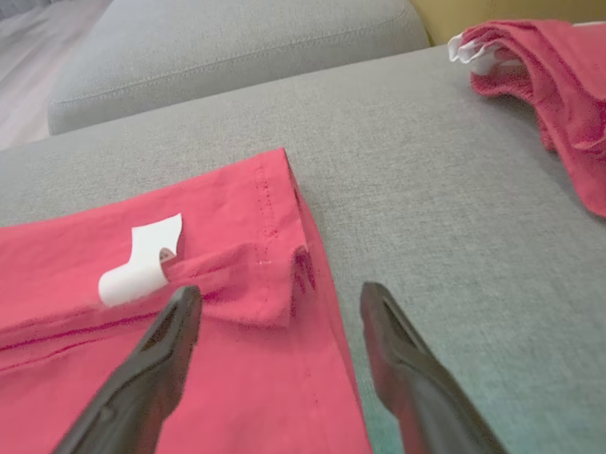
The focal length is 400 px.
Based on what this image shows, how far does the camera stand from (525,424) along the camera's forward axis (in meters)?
0.122

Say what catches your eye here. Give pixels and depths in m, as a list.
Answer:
- hem [319, 301]: 0.153 m

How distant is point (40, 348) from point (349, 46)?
50.4 centimetres

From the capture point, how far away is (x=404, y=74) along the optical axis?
0.309m

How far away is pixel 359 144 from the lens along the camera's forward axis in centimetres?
24.1

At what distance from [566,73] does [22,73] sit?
2.392 m

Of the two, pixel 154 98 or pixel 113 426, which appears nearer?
pixel 113 426

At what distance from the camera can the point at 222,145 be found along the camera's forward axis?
264 mm

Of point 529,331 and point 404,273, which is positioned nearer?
point 529,331

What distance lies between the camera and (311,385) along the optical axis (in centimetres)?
12.9

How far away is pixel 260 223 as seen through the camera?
175 millimetres

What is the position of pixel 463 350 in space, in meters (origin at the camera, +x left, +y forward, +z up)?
(-0.057, 0.141, -0.044)

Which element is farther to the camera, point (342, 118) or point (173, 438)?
point (342, 118)

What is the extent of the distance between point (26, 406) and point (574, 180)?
24.7 cm

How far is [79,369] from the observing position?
14.4 centimetres

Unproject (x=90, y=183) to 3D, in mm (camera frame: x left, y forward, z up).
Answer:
(141, 256, 29)

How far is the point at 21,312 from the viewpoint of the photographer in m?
0.154

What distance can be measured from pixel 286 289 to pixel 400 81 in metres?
0.218
